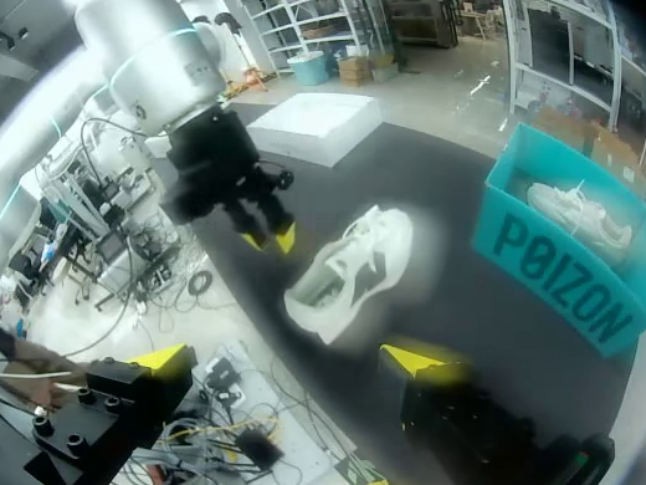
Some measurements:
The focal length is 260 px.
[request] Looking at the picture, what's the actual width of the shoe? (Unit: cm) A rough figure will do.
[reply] 12
